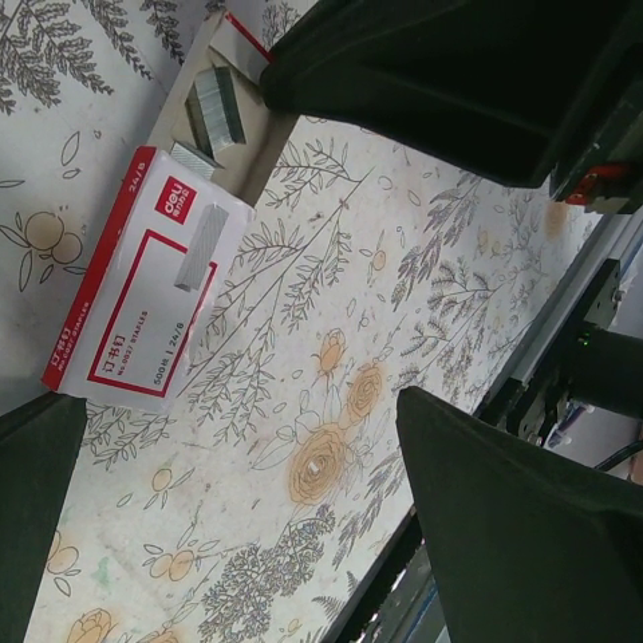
Work out how far left or right the red-printed box located at (168, 247) is from the claw. [mm]
Answer: 18 mm to the left
After a 10 mm push forward along its pointing axis, is the end effector still shy of the red-printed box located at (168, 247)?
A: No
B: Yes
Answer: B
